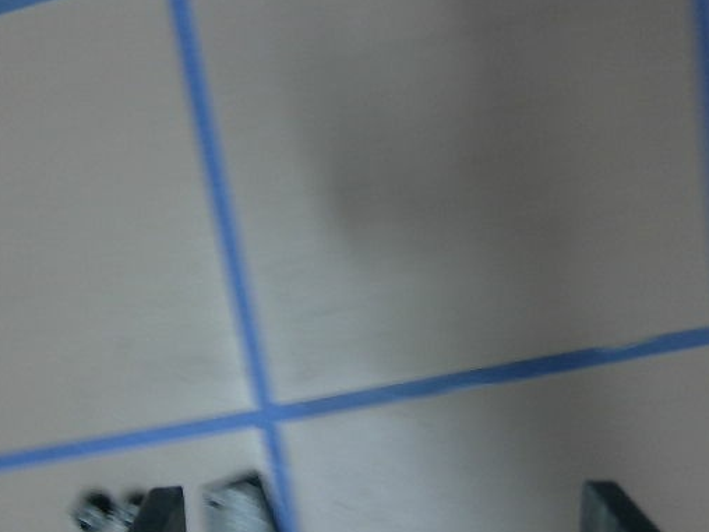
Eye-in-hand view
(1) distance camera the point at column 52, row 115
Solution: 36 cm.
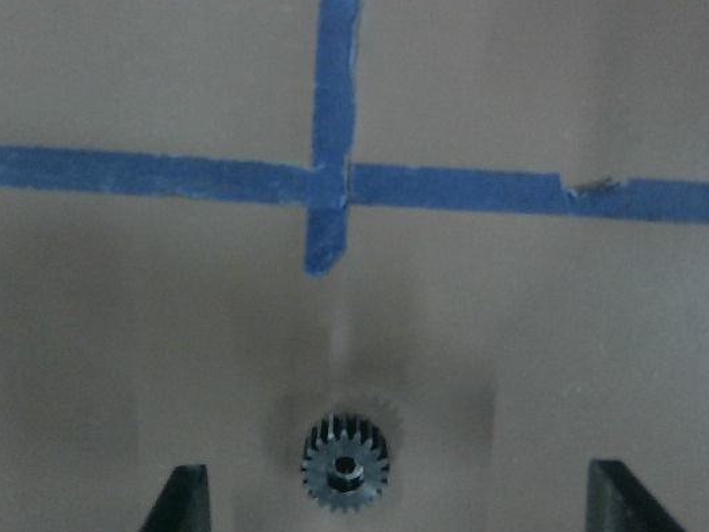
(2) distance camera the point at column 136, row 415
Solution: 16 cm.
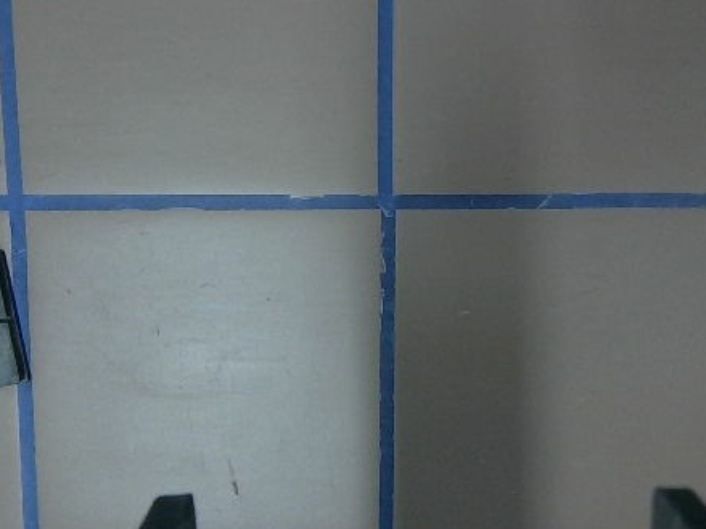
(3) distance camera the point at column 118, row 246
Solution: 49 cm.
